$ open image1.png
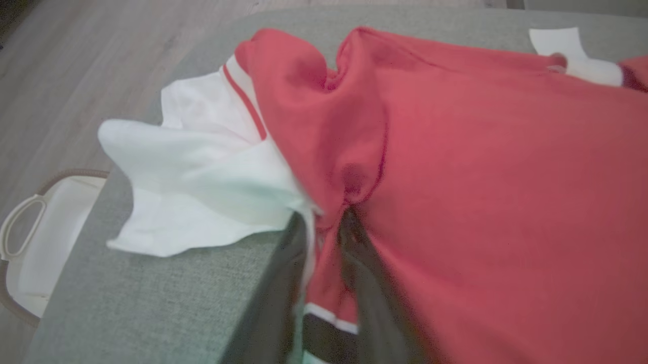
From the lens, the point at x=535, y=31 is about 147 mm away.
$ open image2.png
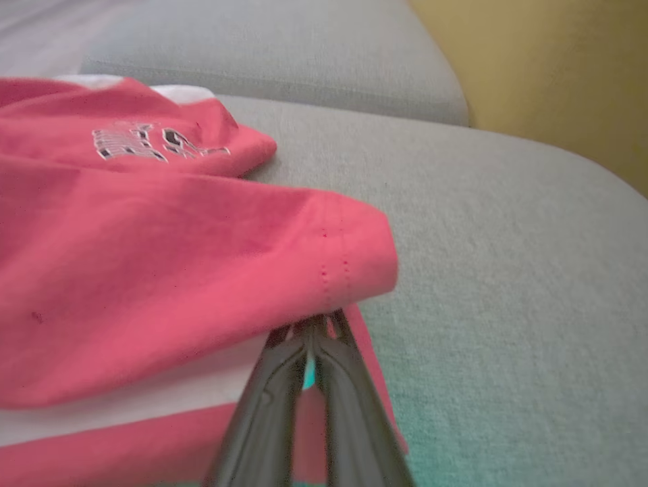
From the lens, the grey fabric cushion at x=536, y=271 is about 197 mm away.
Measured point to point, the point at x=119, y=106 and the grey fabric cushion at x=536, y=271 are 264 mm apart.
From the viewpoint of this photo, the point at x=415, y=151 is 281 mm away.
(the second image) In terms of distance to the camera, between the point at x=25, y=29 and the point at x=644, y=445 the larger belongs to the point at x=25, y=29.
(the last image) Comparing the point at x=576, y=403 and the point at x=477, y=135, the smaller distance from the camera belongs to the point at x=576, y=403.
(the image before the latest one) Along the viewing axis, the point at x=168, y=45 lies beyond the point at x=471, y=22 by 546 mm.
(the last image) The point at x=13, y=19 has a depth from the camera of 1400 mm.
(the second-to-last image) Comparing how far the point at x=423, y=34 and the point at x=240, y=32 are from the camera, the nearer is the point at x=423, y=34.
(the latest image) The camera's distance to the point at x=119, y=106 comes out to 197 mm.
